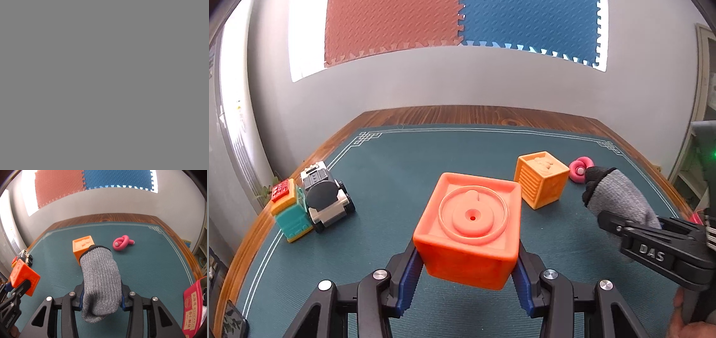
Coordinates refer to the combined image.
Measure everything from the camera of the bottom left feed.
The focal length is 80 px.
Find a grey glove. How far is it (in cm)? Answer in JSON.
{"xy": [101, 281], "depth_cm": 8.1}
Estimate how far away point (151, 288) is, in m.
0.14
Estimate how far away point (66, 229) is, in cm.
44.7
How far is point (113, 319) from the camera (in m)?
0.12
